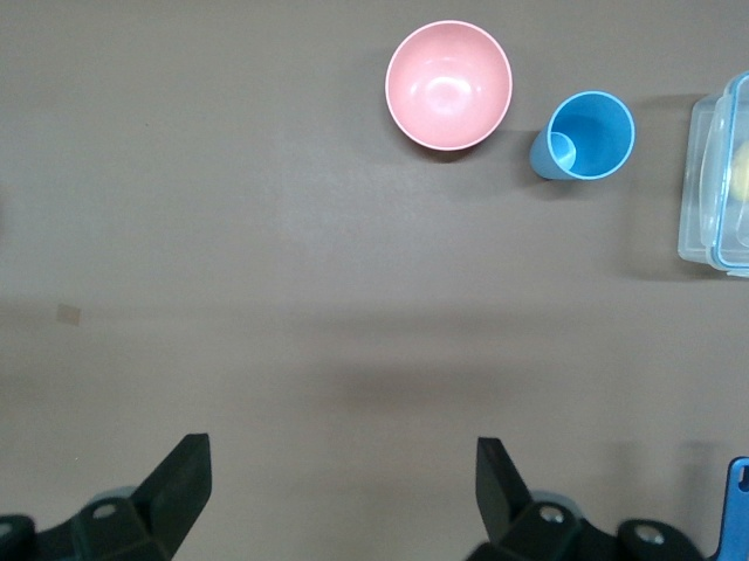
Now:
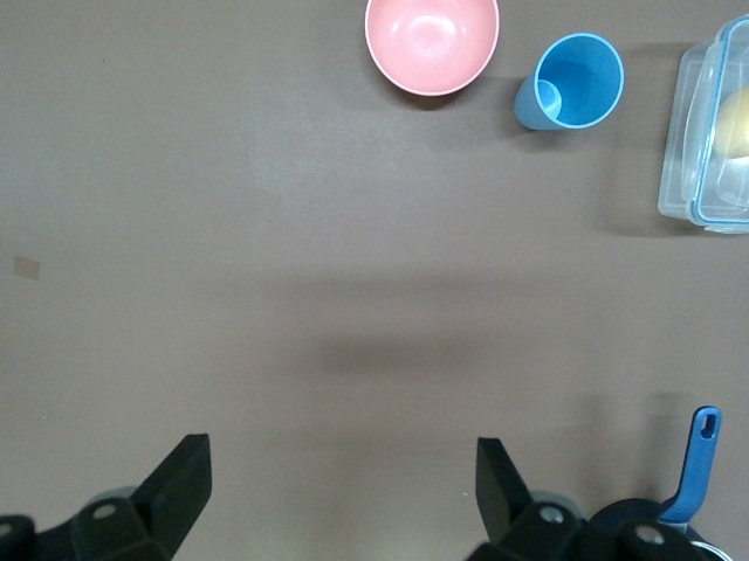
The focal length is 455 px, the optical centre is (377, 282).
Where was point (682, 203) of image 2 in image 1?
[702, 248]
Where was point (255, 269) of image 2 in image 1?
[281, 315]
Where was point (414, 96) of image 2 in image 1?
[433, 150]
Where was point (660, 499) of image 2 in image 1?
[702, 556]
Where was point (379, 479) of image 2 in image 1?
[402, 528]
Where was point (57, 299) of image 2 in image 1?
[95, 344]
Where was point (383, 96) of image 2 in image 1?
[403, 151]
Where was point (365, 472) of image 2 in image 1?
[388, 520]
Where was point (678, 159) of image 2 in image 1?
[695, 205]
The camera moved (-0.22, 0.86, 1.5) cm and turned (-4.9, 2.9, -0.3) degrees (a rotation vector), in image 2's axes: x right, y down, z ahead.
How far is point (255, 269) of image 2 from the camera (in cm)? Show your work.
Match in image 1: (281, 315)
Lens distortion: small
Without the rotation = (281, 315) rotated by (4.9, -2.9, 0.3) degrees = (257, 276)
Parallax in y = 276 - 269 = 7 px, too small to triangulate
Depth ≈ 55.0 cm
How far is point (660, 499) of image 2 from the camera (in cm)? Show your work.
Match in image 1: (702, 556)
Lens distortion: small
Without the rotation = (702, 556) rotated by (4.9, -2.9, 0.3) degrees = (654, 499)
Parallax in x = 654 - 660 = -6 px, too small to triangulate
Depth ≈ 61.4 cm
